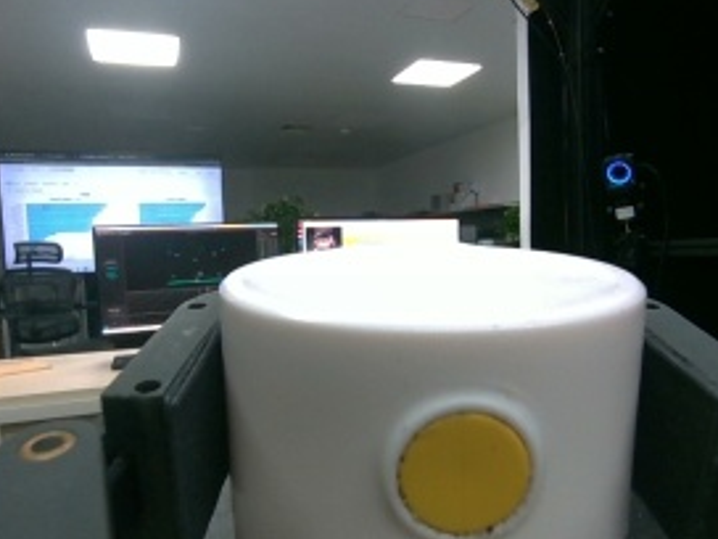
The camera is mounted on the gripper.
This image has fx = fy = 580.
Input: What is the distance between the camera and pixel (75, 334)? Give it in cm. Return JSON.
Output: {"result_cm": 351.8}
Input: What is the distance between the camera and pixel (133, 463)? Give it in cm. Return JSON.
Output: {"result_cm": 7.0}
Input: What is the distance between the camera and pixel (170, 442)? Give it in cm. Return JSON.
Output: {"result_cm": 7.0}
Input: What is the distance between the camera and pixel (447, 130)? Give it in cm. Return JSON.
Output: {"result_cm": 610.5}
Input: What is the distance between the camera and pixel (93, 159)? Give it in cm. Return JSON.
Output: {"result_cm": 439.2}
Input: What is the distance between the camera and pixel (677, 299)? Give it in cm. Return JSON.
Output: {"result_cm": 115.3}
